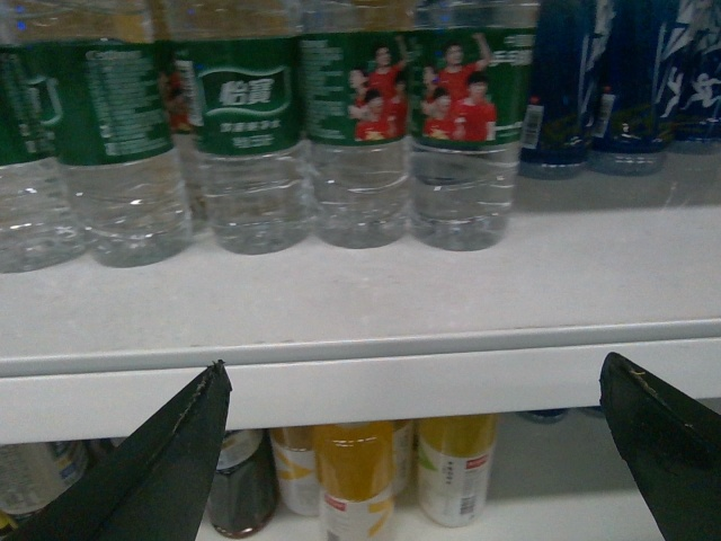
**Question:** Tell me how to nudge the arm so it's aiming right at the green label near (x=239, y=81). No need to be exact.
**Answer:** 71 mm to the left and 44 mm up

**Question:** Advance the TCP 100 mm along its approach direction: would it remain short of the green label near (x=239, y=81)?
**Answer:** yes

